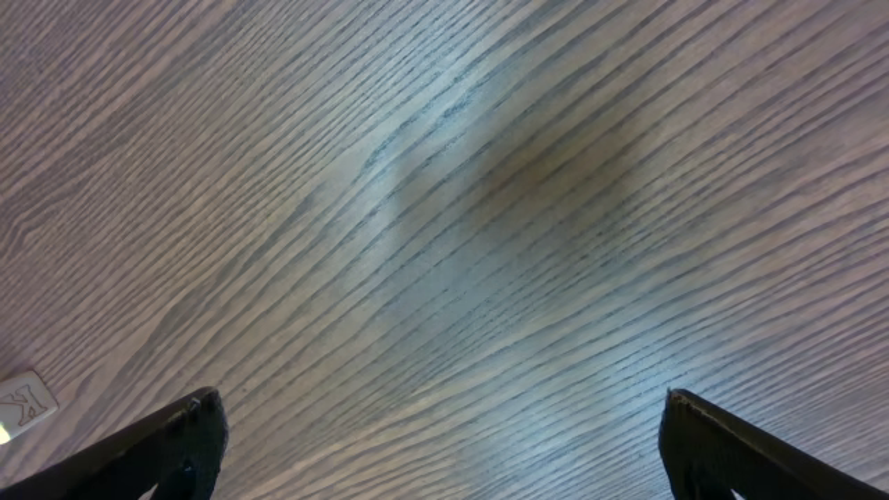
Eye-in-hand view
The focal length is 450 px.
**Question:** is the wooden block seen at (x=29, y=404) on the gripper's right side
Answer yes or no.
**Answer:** No.

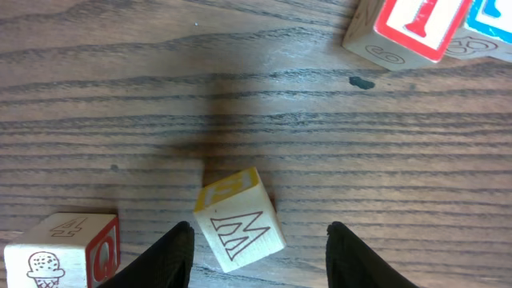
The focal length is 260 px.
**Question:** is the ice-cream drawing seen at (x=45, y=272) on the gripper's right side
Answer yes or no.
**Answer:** No.

